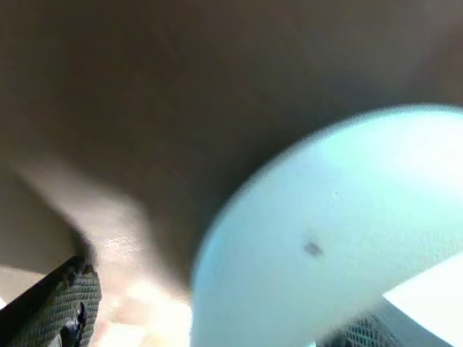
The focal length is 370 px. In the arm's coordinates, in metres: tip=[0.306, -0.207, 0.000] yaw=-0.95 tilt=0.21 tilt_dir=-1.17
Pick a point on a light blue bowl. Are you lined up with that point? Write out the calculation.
Light blue bowl: at (378, 213)
Spot straight below the gripper: (189, 259)
Offset right in the picture ≈ 0.053 m
Offset up in the picture ≈ 0.010 m
Picture right, in the arm's axes = (cos(yaw), sin(yaw)) = (cos(-0.95), sin(-0.95)) = (0.582, -0.813)
Picture up, in the arm's axes = (-sin(yaw), cos(yaw)) = (0.813, 0.582)
Move = offset right × picture right + offset up × picture up = 0.053 × (0.582, -0.813) + 0.010 × (0.813, 0.582) = (0.039, -0.037) m
New position = tip + move = (0.306, -0.207) + (0.039, -0.037) = (0.345, -0.244) m
Length of the move = √(0.039² + (-0.037)²) = 0.054 m
Lined up (within 0.02 m)? 0.054 ≥ 0.02, so no
